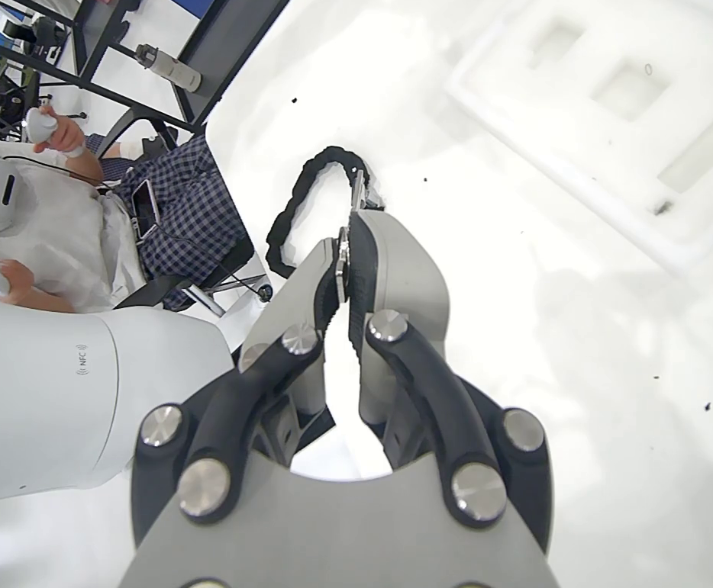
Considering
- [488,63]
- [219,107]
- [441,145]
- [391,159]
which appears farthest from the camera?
[219,107]

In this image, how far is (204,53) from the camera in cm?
115.8

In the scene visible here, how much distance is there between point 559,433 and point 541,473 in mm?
354

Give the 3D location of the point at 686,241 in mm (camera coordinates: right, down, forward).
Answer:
(266, -40, 278)

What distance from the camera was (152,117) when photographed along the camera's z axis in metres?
0.942

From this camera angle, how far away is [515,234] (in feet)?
1.277

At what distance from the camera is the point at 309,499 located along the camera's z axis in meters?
0.063

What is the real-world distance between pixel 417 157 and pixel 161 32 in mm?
2758

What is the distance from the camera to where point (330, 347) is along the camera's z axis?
52.7cm

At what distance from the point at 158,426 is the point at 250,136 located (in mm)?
671

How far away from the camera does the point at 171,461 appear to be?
71 millimetres

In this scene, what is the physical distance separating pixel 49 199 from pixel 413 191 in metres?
0.852

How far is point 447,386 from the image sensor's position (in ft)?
0.255

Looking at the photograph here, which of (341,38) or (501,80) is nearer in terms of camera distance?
(501,80)

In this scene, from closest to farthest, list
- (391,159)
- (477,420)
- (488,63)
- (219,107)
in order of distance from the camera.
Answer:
(477,420), (488,63), (391,159), (219,107)

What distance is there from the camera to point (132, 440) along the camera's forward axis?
18.09 inches

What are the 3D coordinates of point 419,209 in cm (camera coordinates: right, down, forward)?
(7.6, -10.6, 45.1)

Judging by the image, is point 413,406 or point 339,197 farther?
point 339,197

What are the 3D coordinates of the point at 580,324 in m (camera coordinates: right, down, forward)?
(0.216, 0.030, 0.356)

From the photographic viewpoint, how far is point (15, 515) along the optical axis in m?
2.340

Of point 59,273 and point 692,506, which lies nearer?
point 692,506

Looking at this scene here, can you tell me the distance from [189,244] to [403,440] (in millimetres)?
842

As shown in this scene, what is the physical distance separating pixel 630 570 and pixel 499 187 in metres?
0.380
